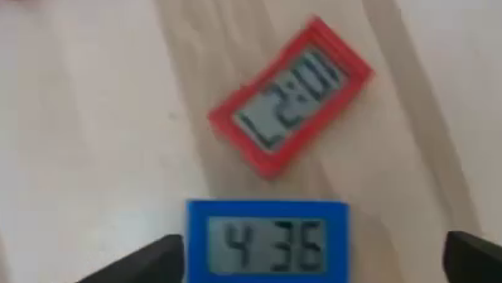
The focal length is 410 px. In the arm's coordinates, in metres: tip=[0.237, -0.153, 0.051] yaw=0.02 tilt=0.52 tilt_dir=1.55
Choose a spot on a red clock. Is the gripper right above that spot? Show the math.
Red clock: pixel (273, 116)
Going straight down, the gripper lands at: (306, 252)
Error right in the image: about -0.014 m
Error up in the image: about 0.054 m
Image right, in the arm's axes = (cos(yaw), sin(yaw)) = (cos(0.02), sin(0.02)) = (1.000, 0.020)
Image up, in the arm's axes = (-sin(yaw), cos(yaw)) = (-0.020, 1.000)
Move = error right * image right + error up * image up = -0.014 * (1.000, 0.020) + 0.054 * (-0.020, 1.000) = (-0.015, 0.054) m
Target = tip + move = (0.237, -0.153) + (-0.015, 0.054) = (0.222, -0.099) m
Distance to move = sqrt((-0.015)^2 + 0.054^2) = 0.056 m
Lined up (within 0.02 m)? 0.056 >= 0.02, so no
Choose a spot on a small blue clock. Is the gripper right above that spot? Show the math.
Small blue clock: pixel (264, 244)
Going straight down, the gripper lands at: (306, 252)
Error right in the image: about -0.017 m
Error up in the image: about 0.003 m
Image right, in the arm's axes = (cos(yaw), sin(yaw)) = (cos(0.02), sin(0.02)) = (1.000, 0.020)
Image up, in the arm's axes = (-sin(yaw), cos(yaw)) = (-0.020, 1.000)
Move = error right * image right + error up * image up = -0.017 * (1.000, 0.020) + 0.003 * (-0.020, 1.000) = (-0.017, 0.003) m
Target = tip + move = (0.237, -0.153) + (-0.017, 0.003) = (0.220, -0.150) m
Distance to move = sqrt((-0.017)^2 + 0.003^2) = 0.017 m
Lined up (within 0.02 m)? 0.017 < 0.02, so yes
